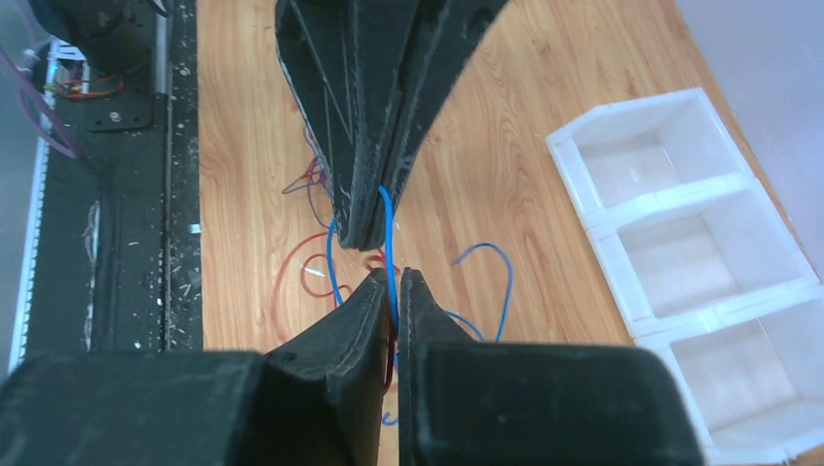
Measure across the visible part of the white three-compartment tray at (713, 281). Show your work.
Physical span ≈ 19.2 cm
Opposite edges: (626, 325), (786, 228)
Span in the image = √((786 − 626)² + (325 − 228)²) = 187 px
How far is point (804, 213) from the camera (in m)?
0.505
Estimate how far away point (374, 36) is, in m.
0.102
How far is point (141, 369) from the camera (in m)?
0.033
